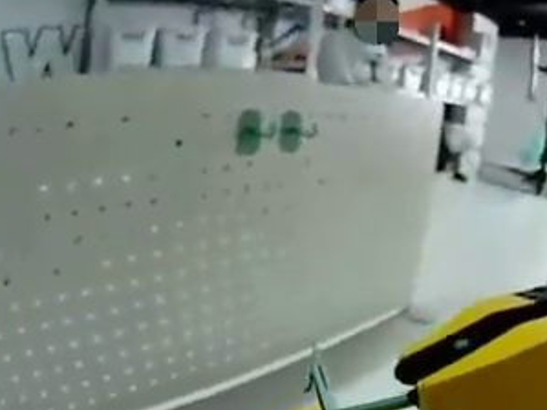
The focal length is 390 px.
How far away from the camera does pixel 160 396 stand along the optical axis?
1.329 feet

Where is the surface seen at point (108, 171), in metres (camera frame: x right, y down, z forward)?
(-0.147, -0.031, 0.322)

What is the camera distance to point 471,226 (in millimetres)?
1140

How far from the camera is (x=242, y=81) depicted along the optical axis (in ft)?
1.218

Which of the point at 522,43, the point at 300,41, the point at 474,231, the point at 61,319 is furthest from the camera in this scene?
the point at 522,43

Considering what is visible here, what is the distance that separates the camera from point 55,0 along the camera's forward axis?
2069 millimetres

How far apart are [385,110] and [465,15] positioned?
479.5cm

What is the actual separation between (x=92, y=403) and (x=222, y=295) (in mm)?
199

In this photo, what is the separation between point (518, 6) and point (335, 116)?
5.126m

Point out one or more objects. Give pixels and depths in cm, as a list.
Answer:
- white perforated mounting plate [138, 246]: 35.4 cm

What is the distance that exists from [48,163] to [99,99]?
0.068m

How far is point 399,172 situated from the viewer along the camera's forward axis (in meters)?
0.545

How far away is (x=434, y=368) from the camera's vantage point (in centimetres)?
9.6

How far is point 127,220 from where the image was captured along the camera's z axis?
34.3 cm

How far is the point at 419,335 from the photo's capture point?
1.870 ft

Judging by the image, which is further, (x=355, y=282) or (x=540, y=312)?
(x=355, y=282)

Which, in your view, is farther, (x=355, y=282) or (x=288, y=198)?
(x=355, y=282)

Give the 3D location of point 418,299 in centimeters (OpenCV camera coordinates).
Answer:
(27.2, 17.9, 68.7)
